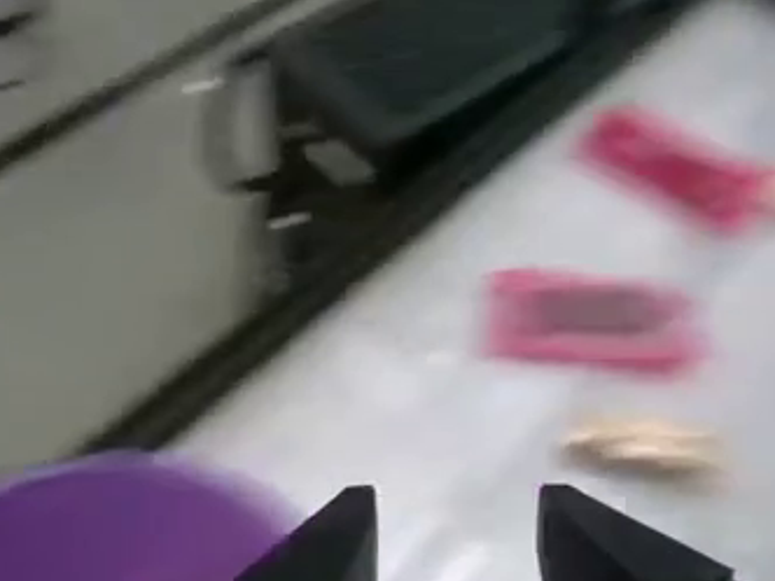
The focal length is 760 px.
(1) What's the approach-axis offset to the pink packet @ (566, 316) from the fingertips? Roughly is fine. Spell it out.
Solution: Thirty centimetres.
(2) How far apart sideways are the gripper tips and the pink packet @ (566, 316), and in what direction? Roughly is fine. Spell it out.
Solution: Right by eight centimetres.
